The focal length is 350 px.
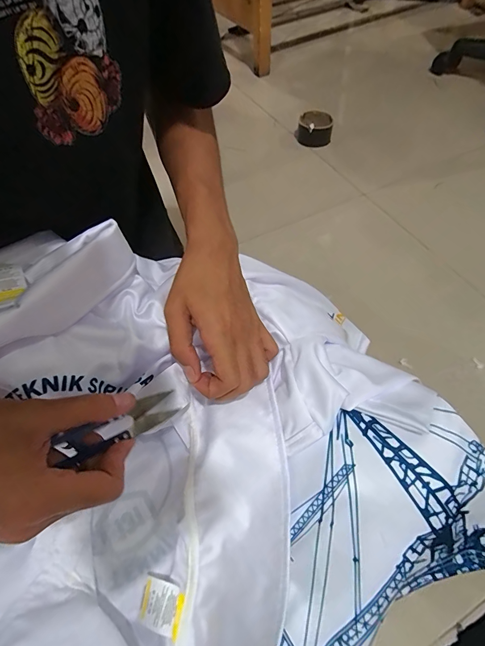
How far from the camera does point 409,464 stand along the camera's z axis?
0.282 m

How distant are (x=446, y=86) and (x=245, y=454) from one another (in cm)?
130.4

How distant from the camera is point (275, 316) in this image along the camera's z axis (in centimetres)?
35.5

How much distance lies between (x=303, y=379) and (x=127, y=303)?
17.9cm

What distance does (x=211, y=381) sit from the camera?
29.9 centimetres

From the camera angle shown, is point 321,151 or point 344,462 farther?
point 321,151

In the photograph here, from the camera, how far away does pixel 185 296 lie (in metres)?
0.298

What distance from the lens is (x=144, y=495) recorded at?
333 mm

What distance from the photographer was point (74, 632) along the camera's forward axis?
249mm

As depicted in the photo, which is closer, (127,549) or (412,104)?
(127,549)

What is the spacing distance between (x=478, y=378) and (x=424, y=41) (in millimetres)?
1339

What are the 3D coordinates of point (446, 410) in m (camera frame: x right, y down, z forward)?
(0.178, 0.076, 0.307)

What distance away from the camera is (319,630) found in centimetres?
28.7

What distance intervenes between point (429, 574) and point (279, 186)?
0.770m

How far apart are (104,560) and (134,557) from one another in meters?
0.025

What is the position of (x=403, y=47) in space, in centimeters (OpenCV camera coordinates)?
(59.7, -102.3, 130.3)

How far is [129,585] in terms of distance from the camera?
292 mm

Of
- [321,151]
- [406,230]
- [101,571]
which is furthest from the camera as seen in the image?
[321,151]

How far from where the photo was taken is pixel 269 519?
11.31 inches

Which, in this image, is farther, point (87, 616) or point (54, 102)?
point (87, 616)

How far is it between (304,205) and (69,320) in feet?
2.094

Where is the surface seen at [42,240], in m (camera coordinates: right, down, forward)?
(-0.188, -0.078, 0.331)

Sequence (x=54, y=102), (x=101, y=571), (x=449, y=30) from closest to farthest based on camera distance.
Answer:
(x=54, y=102)
(x=101, y=571)
(x=449, y=30)
